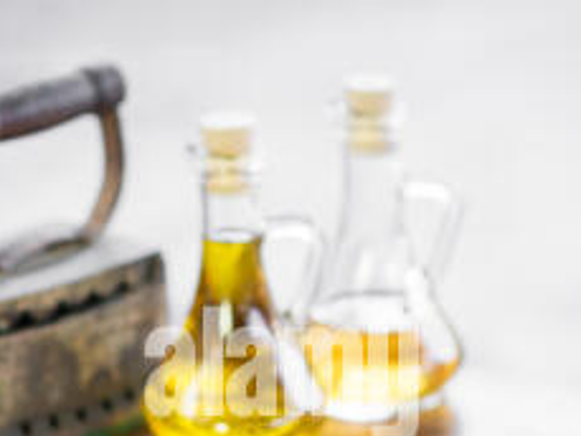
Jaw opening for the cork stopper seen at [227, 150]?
0.02 m
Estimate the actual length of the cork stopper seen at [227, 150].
0.04 m
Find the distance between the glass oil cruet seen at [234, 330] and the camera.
1.23 m
